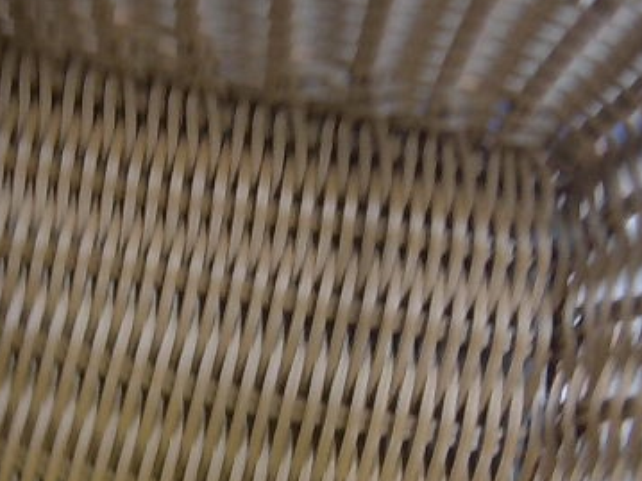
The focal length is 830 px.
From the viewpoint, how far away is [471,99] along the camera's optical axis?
0.691 ft

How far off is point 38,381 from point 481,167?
4.80 inches

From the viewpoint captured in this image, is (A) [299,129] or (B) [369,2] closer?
(B) [369,2]

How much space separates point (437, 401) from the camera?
0.201m

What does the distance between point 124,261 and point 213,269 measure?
2.2cm

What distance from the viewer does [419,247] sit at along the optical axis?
21.0 cm

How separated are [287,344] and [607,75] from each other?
0.311 ft

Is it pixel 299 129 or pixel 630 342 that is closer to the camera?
pixel 630 342

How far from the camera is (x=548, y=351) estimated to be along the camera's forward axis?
0.207 meters

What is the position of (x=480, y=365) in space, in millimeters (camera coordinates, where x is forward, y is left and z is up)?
(206, -39, -31)

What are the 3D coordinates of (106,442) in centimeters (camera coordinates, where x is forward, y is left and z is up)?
(18.9, 5.0, -4.7)

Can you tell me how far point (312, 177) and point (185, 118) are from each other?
0.035m

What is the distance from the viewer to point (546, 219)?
0.216 meters

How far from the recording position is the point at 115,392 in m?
0.193

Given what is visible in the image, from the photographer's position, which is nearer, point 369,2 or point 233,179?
point 369,2

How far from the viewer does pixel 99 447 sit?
0.188 meters

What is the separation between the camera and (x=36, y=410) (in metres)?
0.188

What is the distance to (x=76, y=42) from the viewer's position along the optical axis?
8.11 inches

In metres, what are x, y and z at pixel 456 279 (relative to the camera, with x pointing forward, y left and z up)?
(0.209, -0.033, -0.010)

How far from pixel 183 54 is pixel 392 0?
52mm
